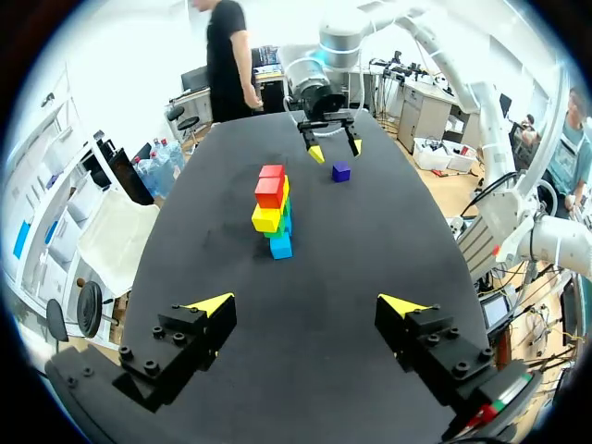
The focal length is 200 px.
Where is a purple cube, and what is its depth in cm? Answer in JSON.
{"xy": [342, 170], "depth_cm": 40.2}
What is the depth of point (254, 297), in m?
0.276
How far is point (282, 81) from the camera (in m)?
1.927
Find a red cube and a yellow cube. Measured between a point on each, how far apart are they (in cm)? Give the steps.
Red cube: at (270, 187), depth ~ 24.9 cm
Yellow cube: at (265, 217), depth ~ 25.6 cm
Gap across the image ~ 4.0 cm
Depth gap = 25.6 - 24.9 = 0.7 cm
Straight-line distance = sqrt(gap across the image**2 + depth gap**2) = sqrt(4.0**2 + 0.7**2) = 4.1 cm
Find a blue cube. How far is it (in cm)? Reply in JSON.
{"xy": [280, 245], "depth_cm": 29.6}
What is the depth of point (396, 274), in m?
0.284
